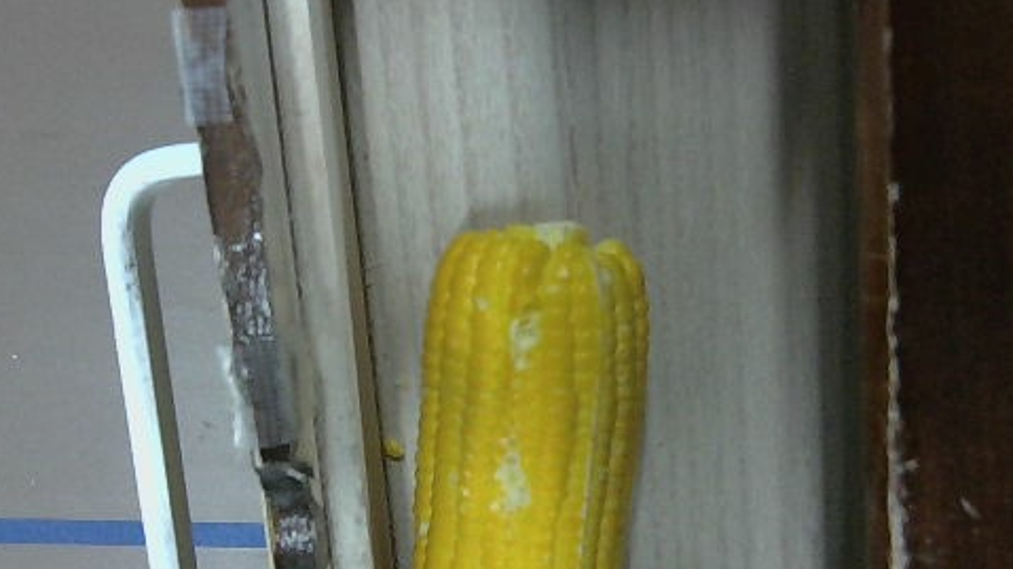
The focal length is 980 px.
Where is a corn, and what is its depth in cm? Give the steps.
Location: (536, 335)
Edges: (417, 520), (624, 533)
Size in pixels = √((624 − 417)² + (533 − 520)²) = 207 px
Physical size ≈ 4.8 cm
Distance = focal length × physical size / size in pixels = 980 × 4.8 / 207 = 22.7 cm
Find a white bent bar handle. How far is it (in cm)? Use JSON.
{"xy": [125, 212], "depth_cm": 22.2}
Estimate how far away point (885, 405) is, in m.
0.17
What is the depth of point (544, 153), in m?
0.23
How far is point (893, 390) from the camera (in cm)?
16.9
